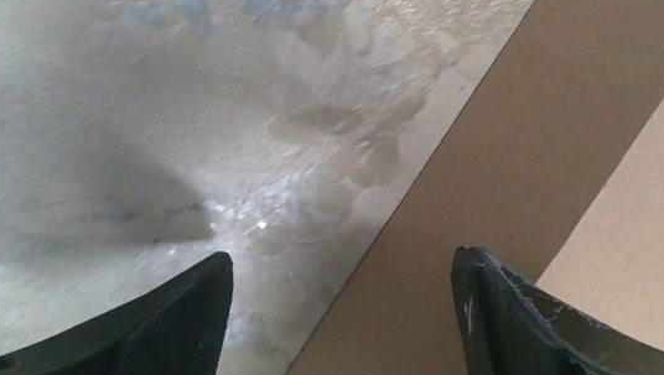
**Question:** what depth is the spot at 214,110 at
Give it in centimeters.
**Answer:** It's 14 cm away.

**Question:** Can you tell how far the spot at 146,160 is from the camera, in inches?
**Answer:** Roughly 6 in.

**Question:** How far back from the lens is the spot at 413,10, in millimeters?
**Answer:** Looks like 155 mm.

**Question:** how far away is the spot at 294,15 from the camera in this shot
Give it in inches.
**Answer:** Roughly 6 in from the viewpoint.

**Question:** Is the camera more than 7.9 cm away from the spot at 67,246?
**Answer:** Yes

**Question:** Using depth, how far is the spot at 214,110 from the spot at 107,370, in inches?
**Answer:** 3 in

